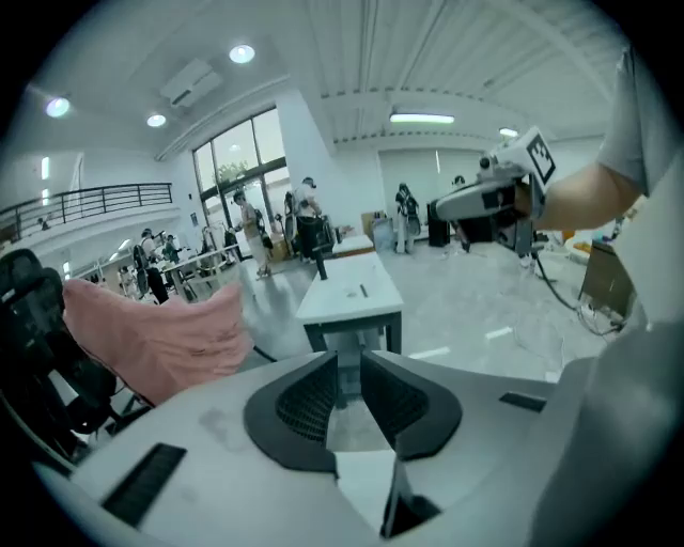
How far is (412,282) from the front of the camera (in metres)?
2.258

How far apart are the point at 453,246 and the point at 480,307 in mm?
2390

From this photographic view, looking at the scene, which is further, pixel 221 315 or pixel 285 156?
pixel 285 156

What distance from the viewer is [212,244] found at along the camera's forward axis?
4.558 m

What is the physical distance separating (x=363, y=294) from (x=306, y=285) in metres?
1.735

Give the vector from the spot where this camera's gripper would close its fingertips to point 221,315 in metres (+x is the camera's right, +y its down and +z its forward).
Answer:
(-0.524, 0.127, 0.462)

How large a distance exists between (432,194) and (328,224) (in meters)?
2.933

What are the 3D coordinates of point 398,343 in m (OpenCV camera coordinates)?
(0.227, 0.302, 0.641)

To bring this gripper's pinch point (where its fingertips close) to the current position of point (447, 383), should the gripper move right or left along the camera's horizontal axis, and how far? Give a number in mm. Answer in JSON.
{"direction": "right", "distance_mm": 37}

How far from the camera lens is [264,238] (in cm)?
287.8

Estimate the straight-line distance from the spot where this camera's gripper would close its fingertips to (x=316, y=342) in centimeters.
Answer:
60.1

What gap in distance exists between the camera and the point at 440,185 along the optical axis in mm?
3742

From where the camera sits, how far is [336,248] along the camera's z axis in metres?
1.636

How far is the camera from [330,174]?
3664 mm

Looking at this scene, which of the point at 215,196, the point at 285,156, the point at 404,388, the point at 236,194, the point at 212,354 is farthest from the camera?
the point at 215,196

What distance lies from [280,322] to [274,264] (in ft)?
7.685

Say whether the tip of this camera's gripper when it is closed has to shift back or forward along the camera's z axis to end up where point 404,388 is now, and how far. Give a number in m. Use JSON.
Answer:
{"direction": "back", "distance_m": 0.044}

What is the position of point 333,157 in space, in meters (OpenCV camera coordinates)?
(-0.269, -2.860, 3.509)

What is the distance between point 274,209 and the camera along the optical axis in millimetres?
4272

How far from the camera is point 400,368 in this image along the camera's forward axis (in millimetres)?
80

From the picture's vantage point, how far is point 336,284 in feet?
2.664

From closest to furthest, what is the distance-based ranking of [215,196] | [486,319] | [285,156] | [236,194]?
[486,319] < [236,194] < [285,156] < [215,196]

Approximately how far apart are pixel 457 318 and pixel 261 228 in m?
3.327

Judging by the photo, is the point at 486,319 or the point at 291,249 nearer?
the point at 486,319

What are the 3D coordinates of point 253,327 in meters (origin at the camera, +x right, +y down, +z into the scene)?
(-0.950, 0.572, 1.516)

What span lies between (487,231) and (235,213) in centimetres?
587.0

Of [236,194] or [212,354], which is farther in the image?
[236,194]
